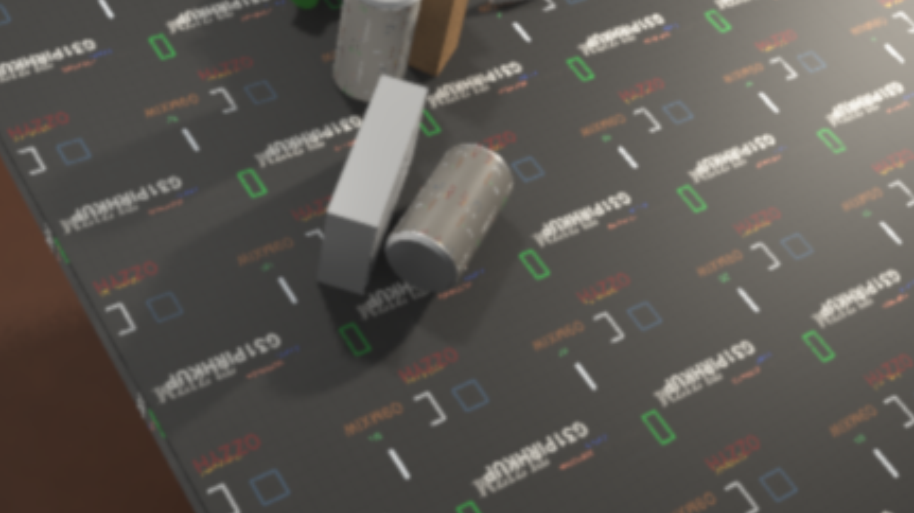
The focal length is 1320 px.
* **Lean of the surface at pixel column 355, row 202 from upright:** 90°
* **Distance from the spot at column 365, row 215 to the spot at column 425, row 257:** 6.9 centimetres
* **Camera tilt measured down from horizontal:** 51°
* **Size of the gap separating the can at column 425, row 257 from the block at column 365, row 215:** 0.6 centimetres
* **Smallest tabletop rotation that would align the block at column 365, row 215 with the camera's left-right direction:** 77°
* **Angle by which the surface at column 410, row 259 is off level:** 90°
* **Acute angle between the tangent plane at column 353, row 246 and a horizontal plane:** 90°
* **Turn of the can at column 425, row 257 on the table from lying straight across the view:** 65°
